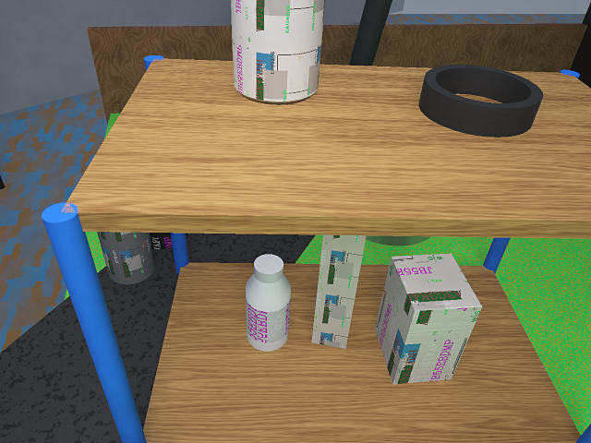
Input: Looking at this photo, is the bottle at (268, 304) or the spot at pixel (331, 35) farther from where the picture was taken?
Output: The spot at pixel (331, 35).
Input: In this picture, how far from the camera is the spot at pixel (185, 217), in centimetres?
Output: 26.6 cm.
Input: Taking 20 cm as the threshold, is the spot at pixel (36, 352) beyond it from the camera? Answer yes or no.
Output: Yes.
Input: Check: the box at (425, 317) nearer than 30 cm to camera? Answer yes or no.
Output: No.
